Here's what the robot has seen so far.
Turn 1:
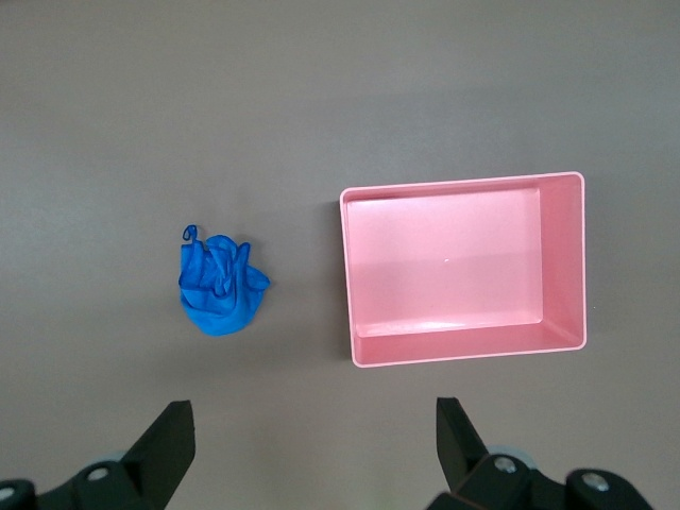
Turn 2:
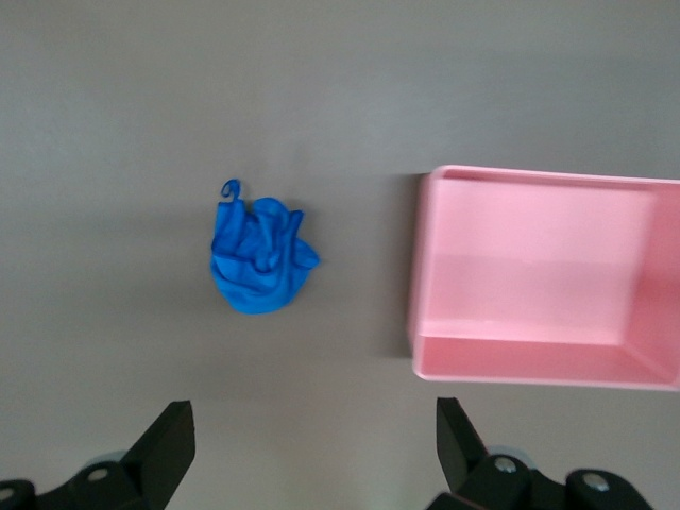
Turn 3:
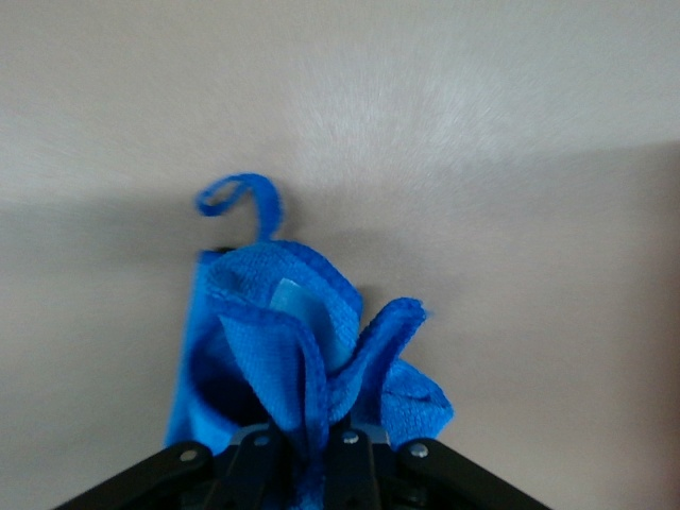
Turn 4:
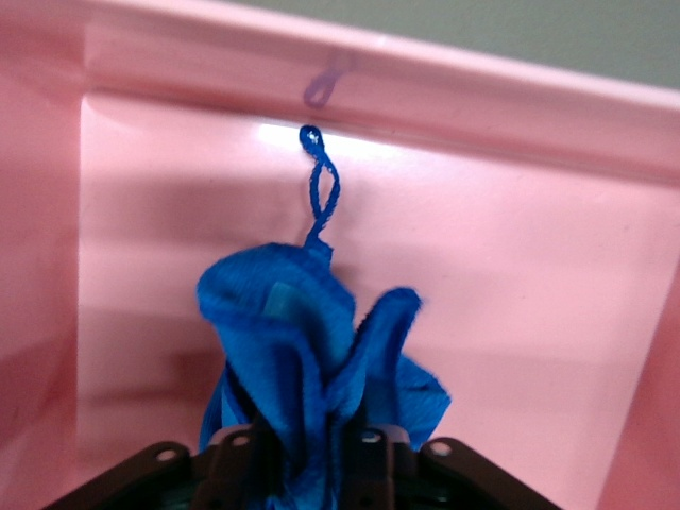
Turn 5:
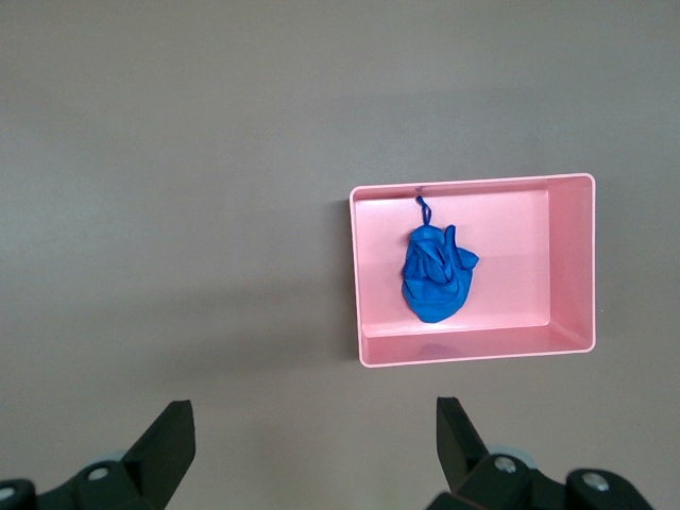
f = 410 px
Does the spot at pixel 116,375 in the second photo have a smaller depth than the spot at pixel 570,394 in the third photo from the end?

no

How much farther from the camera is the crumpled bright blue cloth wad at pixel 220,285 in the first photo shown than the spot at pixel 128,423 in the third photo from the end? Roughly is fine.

17 inches

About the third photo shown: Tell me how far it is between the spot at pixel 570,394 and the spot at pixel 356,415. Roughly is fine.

approx. 4 inches

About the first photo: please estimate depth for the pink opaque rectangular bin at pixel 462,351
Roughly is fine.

approx. 23 inches

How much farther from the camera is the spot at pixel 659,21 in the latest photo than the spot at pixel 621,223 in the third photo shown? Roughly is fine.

17 inches

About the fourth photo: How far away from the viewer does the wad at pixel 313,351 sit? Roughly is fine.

approx. 5 inches

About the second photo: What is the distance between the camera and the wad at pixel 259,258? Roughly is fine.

approx. 20 inches

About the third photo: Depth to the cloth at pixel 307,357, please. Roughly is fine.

approx. 5 inches

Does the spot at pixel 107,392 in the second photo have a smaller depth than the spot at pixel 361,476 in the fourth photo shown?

no

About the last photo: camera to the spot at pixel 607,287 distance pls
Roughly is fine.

approx. 25 inches

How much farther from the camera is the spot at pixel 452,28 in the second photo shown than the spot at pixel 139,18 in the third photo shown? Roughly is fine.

13 inches

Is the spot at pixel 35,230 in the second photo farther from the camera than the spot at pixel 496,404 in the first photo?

no

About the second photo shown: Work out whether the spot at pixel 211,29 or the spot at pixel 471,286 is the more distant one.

the spot at pixel 471,286

